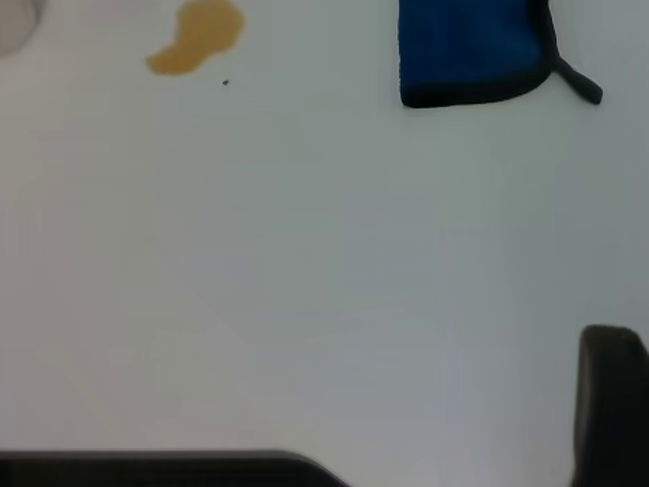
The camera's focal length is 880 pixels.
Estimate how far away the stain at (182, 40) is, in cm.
61.2
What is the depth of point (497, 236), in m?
0.52
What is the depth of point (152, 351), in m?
0.50
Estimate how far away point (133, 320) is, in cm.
51.1
